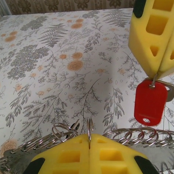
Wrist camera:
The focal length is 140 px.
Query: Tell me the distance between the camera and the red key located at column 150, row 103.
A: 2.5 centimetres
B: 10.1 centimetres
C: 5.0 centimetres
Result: B
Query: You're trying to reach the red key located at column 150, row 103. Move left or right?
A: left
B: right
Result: B
